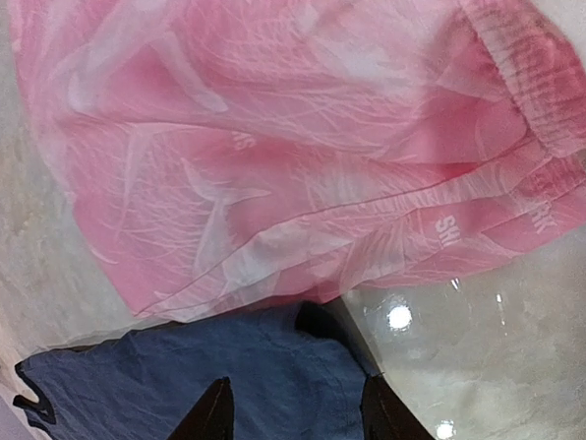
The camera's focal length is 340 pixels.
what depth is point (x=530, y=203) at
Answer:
10.1cm
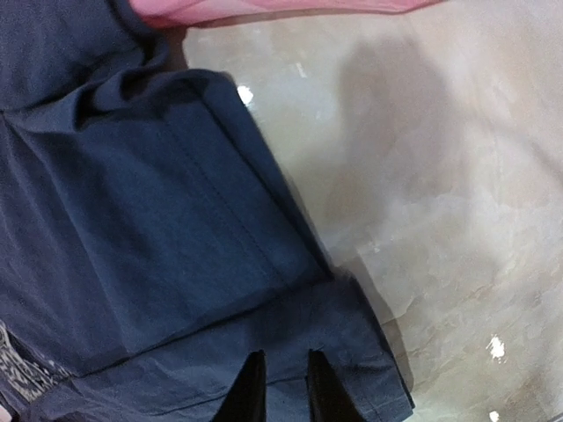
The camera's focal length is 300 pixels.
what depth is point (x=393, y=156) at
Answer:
10.3cm
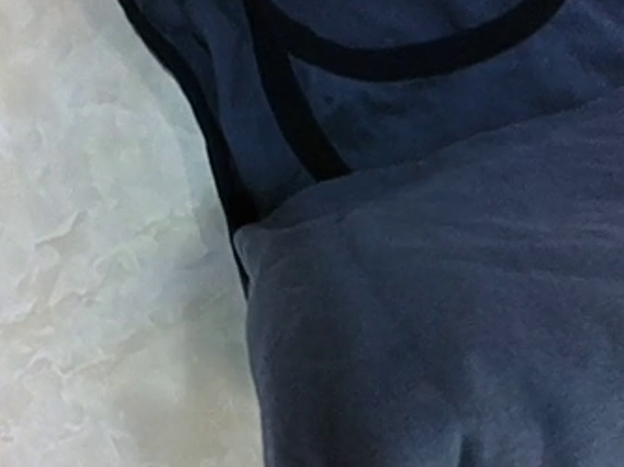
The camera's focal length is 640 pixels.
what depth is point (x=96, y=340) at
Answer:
27.8cm
